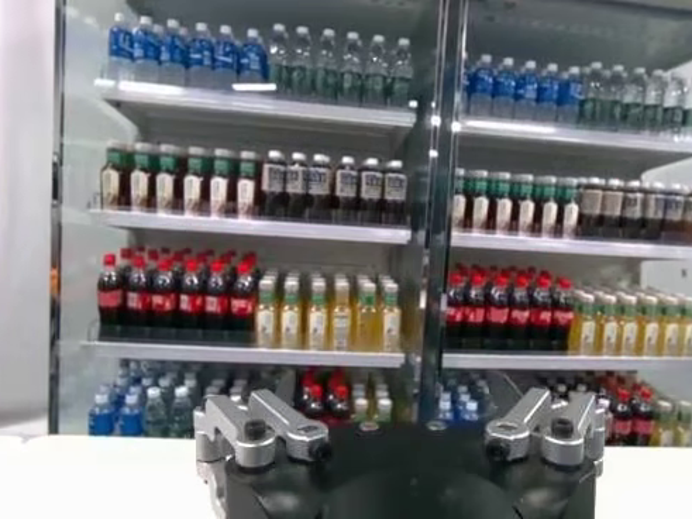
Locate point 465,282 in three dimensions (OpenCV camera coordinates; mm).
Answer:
(374, 72, 1433)

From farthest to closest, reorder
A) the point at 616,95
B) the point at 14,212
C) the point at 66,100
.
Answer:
the point at 14,212
the point at 616,95
the point at 66,100

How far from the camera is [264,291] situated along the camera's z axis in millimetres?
1340

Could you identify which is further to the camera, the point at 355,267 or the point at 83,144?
the point at 355,267

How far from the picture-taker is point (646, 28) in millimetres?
1475

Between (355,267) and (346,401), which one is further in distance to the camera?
(355,267)

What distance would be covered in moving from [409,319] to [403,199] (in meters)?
0.355

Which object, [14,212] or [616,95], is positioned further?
[14,212]

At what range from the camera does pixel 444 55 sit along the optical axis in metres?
1.358

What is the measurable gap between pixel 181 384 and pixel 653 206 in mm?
1587

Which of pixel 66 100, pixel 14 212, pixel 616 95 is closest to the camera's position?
pixel 66 100

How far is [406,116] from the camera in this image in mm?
1451

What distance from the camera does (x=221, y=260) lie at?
144.7 cm

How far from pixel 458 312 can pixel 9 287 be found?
1.720 m

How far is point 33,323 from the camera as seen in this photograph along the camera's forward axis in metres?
1.864

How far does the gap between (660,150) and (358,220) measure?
0.999 metres

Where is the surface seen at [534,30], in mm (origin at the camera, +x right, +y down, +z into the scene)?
(630, -762, 1525)

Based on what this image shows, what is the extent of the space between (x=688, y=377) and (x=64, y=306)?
1.971 m

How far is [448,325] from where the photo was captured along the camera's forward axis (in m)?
1.389

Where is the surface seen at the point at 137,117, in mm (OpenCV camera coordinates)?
(-639, -434, 1456)

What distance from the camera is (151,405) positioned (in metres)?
1.296

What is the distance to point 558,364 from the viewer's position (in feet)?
4.529

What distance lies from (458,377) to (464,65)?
3.357 ft
